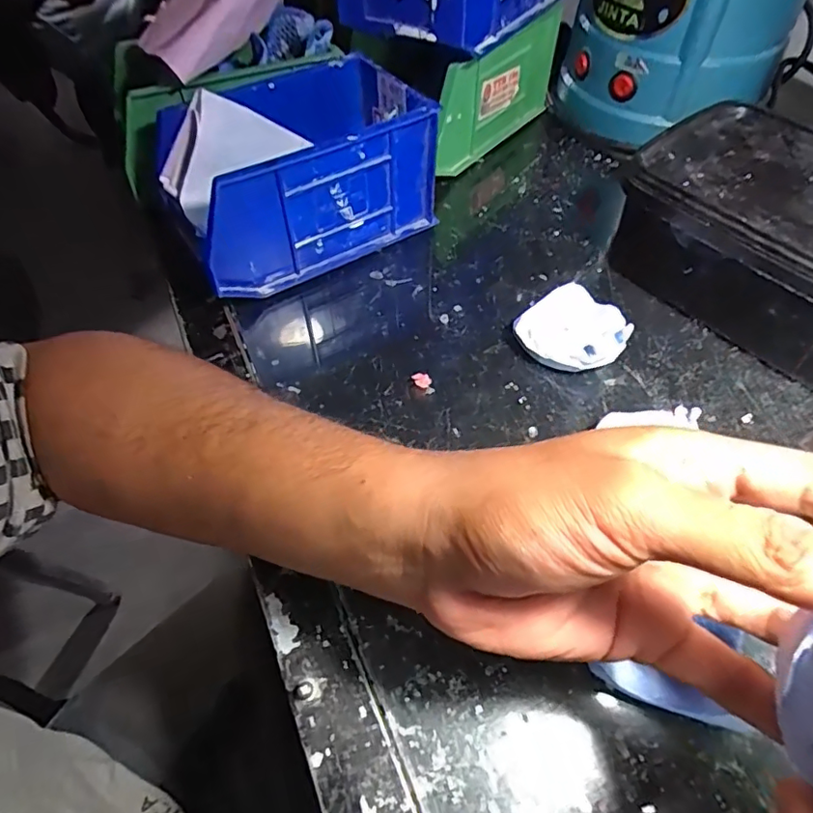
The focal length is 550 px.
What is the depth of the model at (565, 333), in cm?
33.3
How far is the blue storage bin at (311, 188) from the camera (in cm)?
37.8
